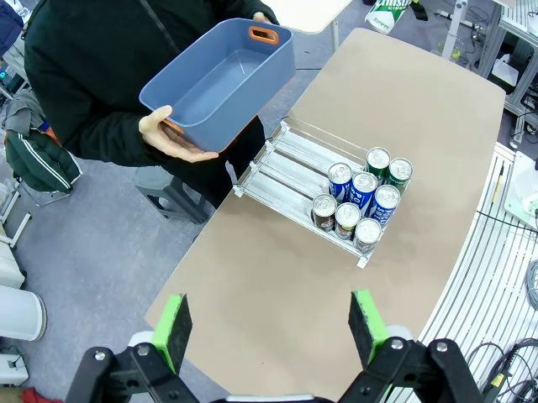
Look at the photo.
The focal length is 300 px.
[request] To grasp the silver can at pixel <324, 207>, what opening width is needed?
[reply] 0.044 meters.
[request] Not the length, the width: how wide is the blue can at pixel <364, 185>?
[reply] 0.048 meters.
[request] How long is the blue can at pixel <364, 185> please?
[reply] 0.072 meters.
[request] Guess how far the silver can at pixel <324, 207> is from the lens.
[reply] 0.609 meters.
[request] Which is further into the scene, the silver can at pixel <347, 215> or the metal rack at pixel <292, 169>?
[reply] The metal rack.
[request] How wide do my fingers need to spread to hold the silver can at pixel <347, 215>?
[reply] 0.046 meters.
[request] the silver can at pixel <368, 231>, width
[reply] 0.047 meters.
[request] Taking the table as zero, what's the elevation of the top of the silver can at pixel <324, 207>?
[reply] 0.123 meters.
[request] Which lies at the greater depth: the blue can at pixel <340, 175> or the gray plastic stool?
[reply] The gray plastic stool.
